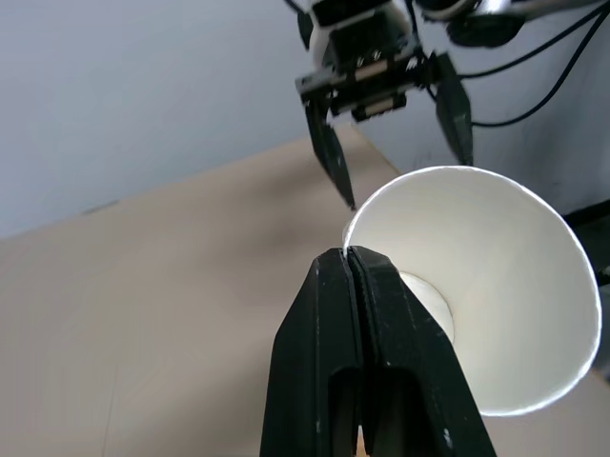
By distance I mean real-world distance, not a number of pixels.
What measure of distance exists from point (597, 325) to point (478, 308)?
55 mm

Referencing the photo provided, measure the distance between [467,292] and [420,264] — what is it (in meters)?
0.022

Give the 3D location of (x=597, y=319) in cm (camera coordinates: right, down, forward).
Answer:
(7.4, 2.3, 9.4)

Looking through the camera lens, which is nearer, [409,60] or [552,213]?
[552,213]

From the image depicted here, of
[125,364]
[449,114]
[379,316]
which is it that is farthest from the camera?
[125,364]

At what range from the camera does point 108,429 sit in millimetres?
344

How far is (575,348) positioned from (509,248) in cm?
3.8

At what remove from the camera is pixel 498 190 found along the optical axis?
4.53 inches

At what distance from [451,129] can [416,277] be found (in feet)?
0.287

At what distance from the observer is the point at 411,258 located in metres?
0.161

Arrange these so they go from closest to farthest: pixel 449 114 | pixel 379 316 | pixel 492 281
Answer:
pixel 379 316
pixel 492 281
pixel 449 114

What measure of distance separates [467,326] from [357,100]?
14.8 centimetres

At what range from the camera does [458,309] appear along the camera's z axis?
0.527 ft

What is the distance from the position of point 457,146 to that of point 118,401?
0.378 m

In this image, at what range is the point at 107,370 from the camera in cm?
39.5

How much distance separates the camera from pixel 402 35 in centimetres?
21.1

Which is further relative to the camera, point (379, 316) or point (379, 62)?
point (379, 62)

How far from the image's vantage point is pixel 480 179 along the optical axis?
0.376ft

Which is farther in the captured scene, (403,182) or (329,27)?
(329,27)

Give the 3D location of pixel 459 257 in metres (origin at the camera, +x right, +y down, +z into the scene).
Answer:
(0.061, 0.011, 0.148)

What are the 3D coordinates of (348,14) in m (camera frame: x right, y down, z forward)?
(0.023, -0.120, 0.206)

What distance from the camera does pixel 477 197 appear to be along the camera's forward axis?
0.121 m

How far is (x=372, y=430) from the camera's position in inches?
2.59
